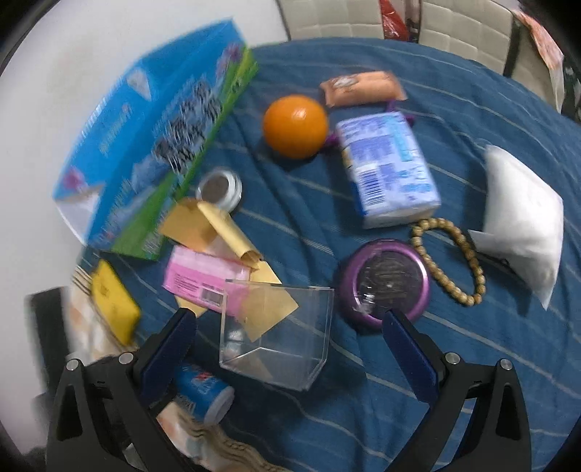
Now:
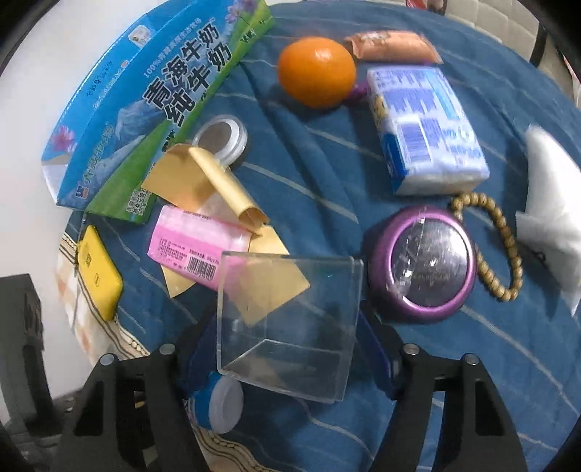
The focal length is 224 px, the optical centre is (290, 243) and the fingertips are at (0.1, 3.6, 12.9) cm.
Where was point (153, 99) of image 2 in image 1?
[160, 153]
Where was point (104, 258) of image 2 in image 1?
[120, 290]
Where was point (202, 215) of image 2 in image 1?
[209, 254]
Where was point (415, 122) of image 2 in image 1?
[373, 170]
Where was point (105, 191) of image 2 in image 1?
[126, 234]
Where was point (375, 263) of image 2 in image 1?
[344, 288]
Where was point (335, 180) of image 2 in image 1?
[313, 222]
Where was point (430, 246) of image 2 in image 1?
[387, 272]
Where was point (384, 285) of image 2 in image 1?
[351, 306]
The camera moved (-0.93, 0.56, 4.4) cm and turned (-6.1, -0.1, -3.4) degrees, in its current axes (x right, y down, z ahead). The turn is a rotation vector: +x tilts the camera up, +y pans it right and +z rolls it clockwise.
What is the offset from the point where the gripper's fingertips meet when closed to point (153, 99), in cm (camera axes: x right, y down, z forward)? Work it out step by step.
Match in image 1: (160, 153)
Lens distortion: too large to triangulate
Depth ≈ 14.1 cm
Right of the camera ≈ -12.2 cm
Down from the camera ≈ -12.9 cm
From the fingertips = (right, down, depth) - fingertips = (-12.2, -12.9, 14.1) - (0.1, 3.6, 12.9) = (-12.3, -16.5, 1.2) cm
Would the fingertips close on that exact spot? no
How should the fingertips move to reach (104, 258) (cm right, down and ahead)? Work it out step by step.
Match in image 1: (120, 290)
Lens distortion: too large to triangulate
Depth ≈ 20.7 cm
Right of the camera ≈ -23.2 cm
Down from the camera ≈ 1.9 cm
From the fingertips = (right, down, depth) - fingertips = (-23.2, 1.9, 20.7) - (0.1, 3.6, 12.9) = (-23.3, -1.7, 7.8) cm
Would the fingertips close on that exact spot? no
